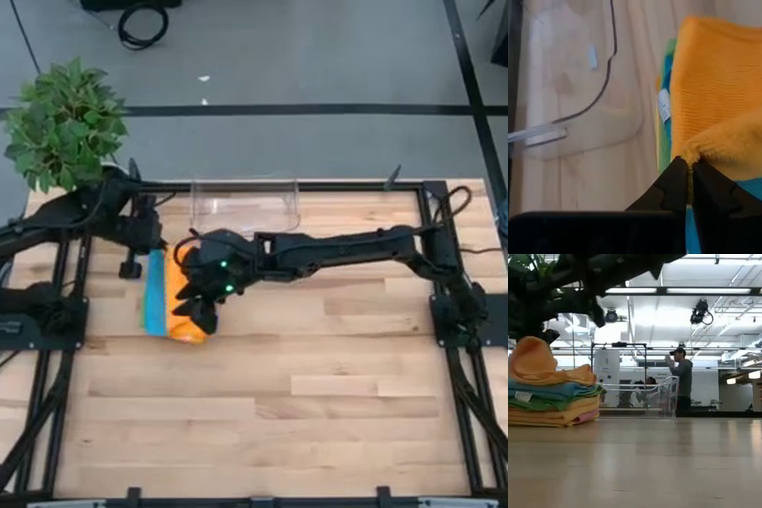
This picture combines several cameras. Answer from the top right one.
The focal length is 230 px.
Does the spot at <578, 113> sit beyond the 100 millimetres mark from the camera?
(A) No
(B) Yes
B
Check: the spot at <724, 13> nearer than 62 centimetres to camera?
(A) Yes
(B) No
A
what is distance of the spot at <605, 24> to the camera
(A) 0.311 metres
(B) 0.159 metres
A
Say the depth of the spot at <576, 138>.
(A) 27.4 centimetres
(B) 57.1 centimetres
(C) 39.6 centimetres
A
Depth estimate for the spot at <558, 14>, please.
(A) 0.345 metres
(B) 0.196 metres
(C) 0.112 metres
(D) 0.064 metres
A
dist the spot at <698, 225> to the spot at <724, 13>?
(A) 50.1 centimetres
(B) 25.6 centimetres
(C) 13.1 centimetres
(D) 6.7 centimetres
B
